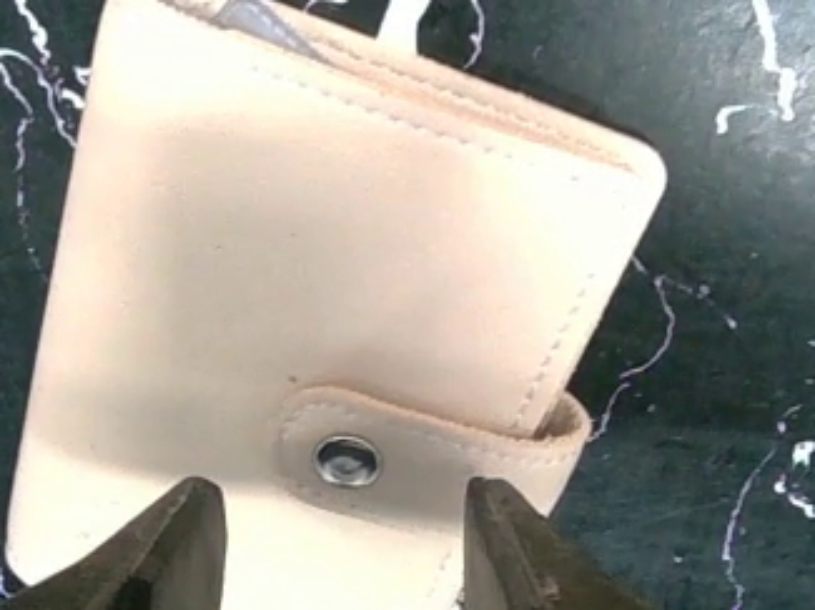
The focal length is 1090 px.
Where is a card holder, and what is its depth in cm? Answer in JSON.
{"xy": [349, 232], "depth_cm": 14.3}
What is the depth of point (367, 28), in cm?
14.7
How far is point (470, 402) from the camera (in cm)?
15.5
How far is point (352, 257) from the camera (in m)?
0.145
